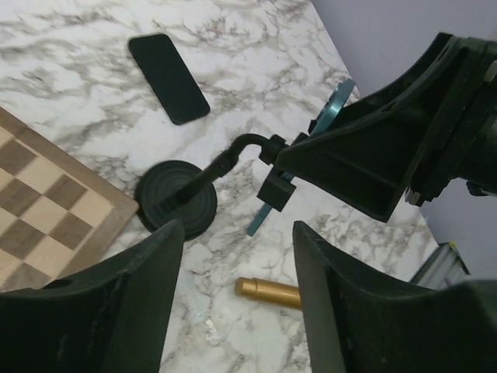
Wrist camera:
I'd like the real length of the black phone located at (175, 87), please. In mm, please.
Looks like 147 millimeters.
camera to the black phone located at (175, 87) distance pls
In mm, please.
It's 462 millimeters away.
